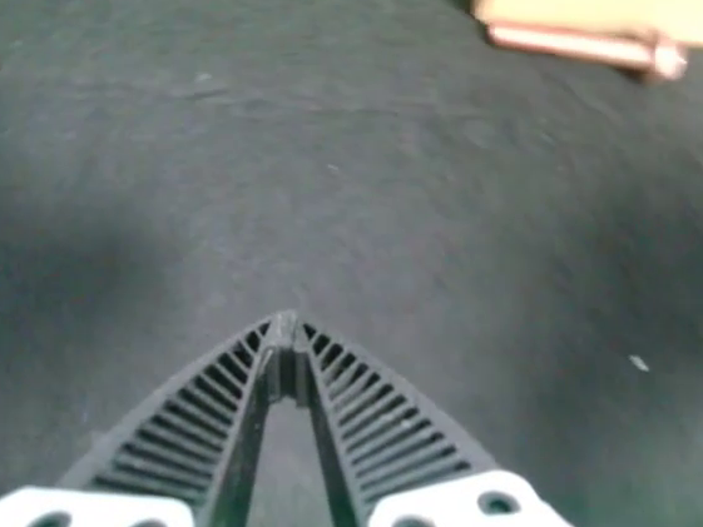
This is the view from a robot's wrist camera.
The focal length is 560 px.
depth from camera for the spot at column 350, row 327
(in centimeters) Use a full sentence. Measured from the camera, the spot at column 350, row 327 is 20.8 cm away.
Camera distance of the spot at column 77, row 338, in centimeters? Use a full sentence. Along the camera's viewing axis, the spot at column 77, row 338 is 20.3 cm out.
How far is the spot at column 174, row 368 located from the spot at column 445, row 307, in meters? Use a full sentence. The 3D distance between the spot at column 174, row 368 and the spot at column 445, row 307 comes to 0.100 m.
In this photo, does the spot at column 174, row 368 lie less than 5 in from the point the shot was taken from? no
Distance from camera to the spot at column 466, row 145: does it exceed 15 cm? yes
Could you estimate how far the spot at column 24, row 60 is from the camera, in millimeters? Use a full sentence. The camera sees the spot at column 24, row 60 at a depth of 219 mm.
